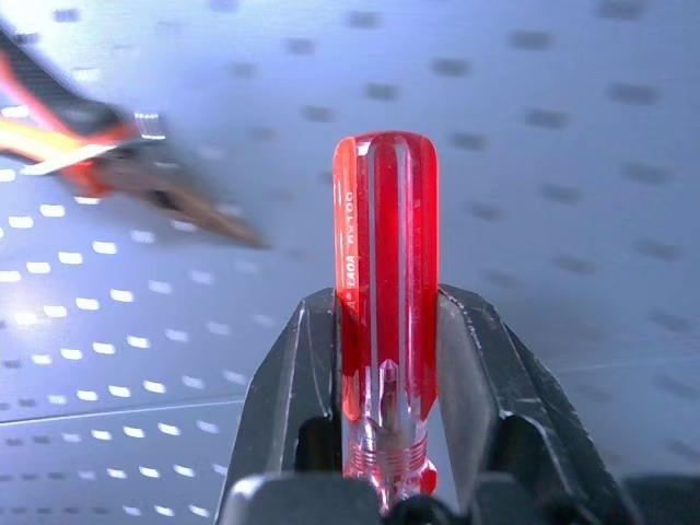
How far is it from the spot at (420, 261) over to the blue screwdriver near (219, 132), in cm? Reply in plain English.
No blue screwdriver in view, so I can't say.
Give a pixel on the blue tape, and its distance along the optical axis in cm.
No blue tape in view, so I can't say.
